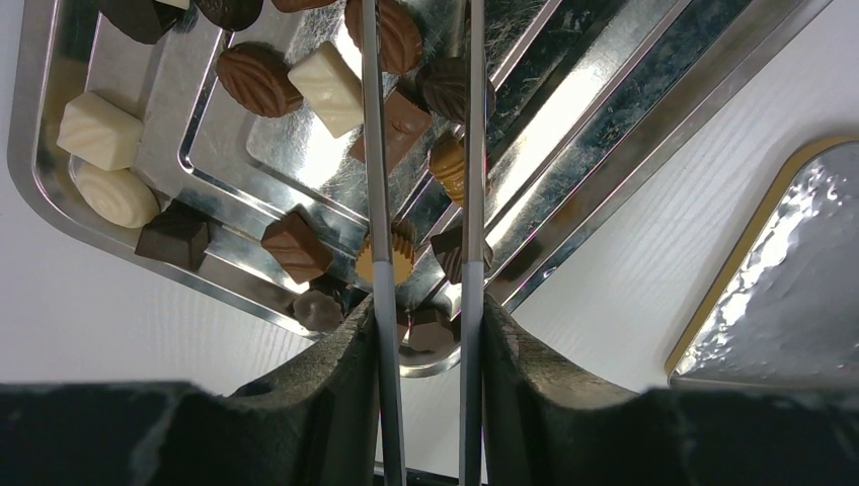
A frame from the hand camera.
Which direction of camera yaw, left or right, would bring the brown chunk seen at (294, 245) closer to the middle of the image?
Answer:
Left.
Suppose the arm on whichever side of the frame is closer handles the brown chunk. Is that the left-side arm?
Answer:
Yes.
